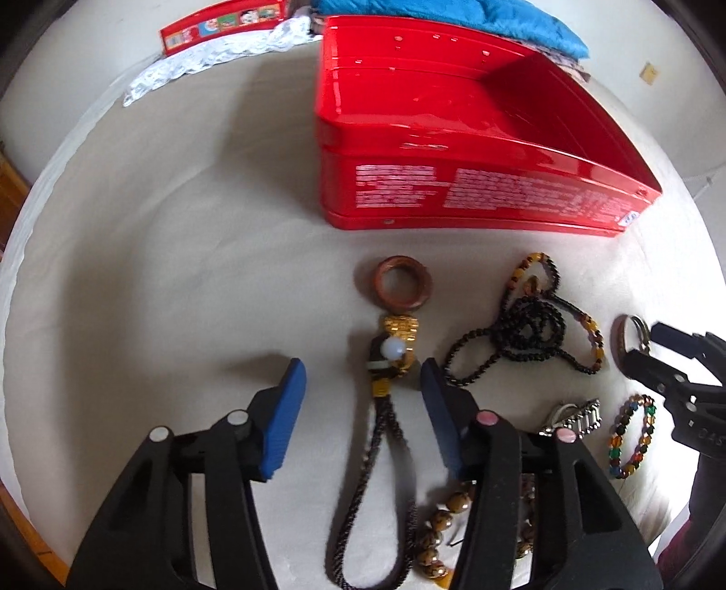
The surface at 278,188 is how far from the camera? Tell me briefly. The camera is 15.7 cm from the surface at 278,188.
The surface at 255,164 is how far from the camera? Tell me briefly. The camera is 16.4 cm from the surface at 255,164.
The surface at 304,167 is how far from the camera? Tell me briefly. The camera is 16.4 cm from the surface at 304,167.
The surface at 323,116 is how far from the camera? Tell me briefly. The camera is 8.7 cm from the surface at 323,116.
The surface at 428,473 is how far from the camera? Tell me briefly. The camera is 10.8 cm from the surface at 428,473.
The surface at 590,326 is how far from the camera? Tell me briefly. The camera is 13.2 cm from the surface at 590,326.
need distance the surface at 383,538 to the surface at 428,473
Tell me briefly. About 4.1 cm.
